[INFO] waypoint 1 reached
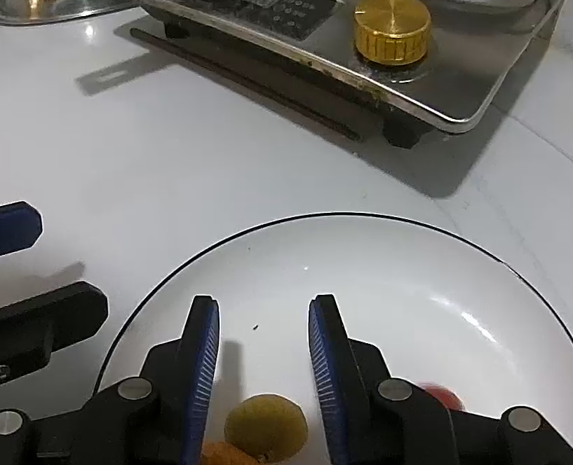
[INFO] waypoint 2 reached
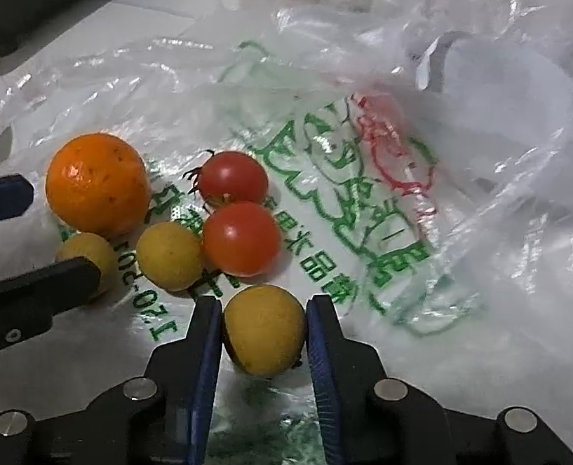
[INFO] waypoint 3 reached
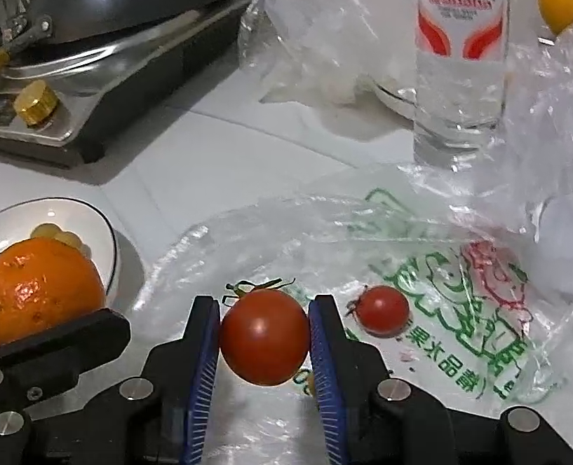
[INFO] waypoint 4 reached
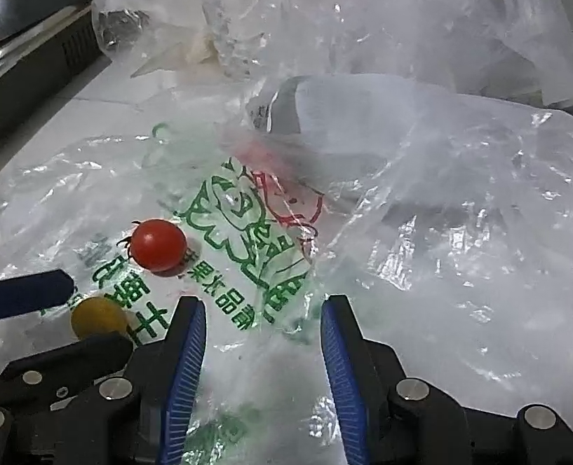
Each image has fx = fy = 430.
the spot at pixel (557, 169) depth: 0.127m
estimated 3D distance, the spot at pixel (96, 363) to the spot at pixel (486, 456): 0.138m
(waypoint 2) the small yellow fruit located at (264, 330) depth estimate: 0.111m
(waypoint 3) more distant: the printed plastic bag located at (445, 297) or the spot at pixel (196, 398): The printed plastic bag located at (445, 297)
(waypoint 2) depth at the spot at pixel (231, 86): 0.195m
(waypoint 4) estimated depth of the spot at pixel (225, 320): 0.186m
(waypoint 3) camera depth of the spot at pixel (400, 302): 0.222m
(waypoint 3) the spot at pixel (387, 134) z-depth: 0.379m
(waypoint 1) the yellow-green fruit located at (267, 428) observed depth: 0.121m
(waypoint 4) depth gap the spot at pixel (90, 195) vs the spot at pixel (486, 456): 0.170m
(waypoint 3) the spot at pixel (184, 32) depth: 0.419m
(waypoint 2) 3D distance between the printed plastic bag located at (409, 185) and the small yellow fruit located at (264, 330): 0.084m
